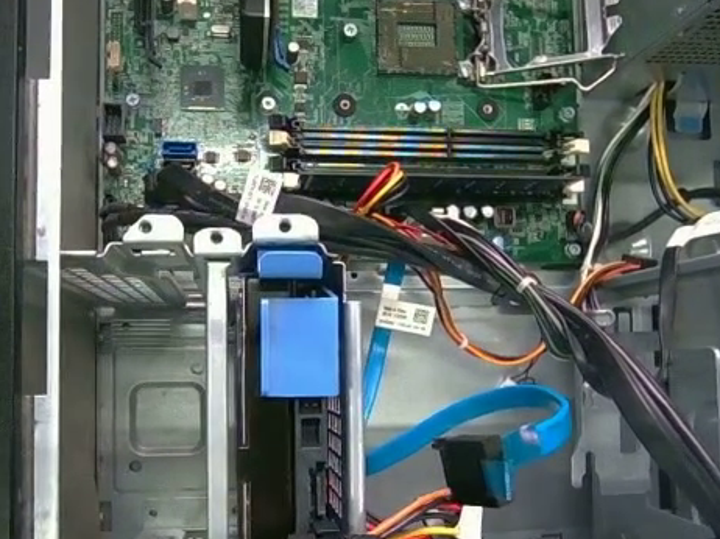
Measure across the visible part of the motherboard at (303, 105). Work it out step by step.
Physical size ≈ 24.4 cm
Opposite edges: (103, 105), (575, 105)
Size in pixels = 575 - 103 = 472 px
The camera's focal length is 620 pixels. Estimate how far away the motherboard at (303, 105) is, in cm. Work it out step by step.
Depth = focal length · physical size / size in pixels = 620 · 24.4 / 472 = 32.1 cm
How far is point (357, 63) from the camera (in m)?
0.318
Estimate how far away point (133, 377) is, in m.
0.312
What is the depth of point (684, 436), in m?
0.216
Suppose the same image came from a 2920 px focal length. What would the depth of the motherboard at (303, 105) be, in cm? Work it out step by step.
Depth = focal length · physical size / size in pixels = 2920 · 24.4 / 472 = 150.9 cm
